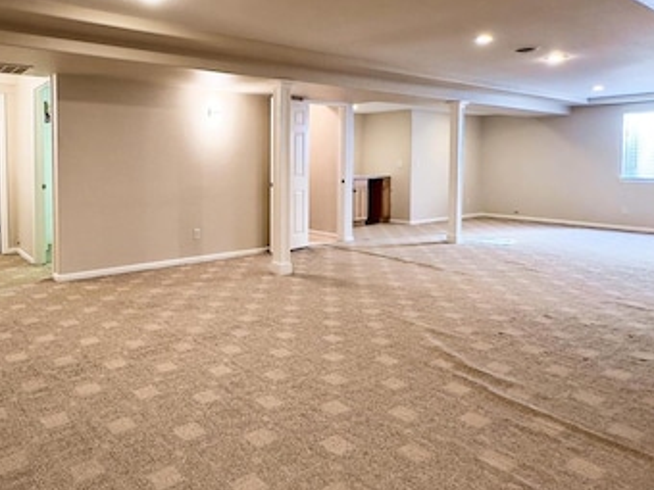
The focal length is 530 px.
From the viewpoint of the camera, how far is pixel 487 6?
150 inches

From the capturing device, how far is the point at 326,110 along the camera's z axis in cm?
831

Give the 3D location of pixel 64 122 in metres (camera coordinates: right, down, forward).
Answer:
(-2.65, -1.24, 4.84)

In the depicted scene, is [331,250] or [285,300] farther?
[331,250]

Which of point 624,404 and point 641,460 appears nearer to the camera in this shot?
point 641,460

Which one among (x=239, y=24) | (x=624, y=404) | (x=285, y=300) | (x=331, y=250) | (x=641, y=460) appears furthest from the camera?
(x=331, y=250)

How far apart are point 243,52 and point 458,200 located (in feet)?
14.9

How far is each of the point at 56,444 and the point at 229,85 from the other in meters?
4.34

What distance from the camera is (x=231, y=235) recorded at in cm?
664

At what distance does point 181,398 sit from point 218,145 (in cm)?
404

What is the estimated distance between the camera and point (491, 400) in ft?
10.0

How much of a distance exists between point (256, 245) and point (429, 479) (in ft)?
16.2

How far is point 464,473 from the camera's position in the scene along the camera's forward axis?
2.37 m

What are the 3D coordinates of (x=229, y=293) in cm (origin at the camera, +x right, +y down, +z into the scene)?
(-95, 43, 496)

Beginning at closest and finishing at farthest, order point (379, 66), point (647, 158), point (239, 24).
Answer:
point (239, 24) < point (379, 66) < point (647, 158)

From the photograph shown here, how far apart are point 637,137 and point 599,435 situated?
876 centimetres

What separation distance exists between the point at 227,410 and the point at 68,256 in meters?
3.21

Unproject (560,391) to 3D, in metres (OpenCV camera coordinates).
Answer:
(1.22, 0.76, 3.22)

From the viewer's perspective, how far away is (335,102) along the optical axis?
7.55 metres

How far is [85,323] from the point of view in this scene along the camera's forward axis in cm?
387

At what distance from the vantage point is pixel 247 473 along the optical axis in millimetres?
2236

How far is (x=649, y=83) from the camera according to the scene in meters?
8.05

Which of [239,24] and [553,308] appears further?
[553,308]
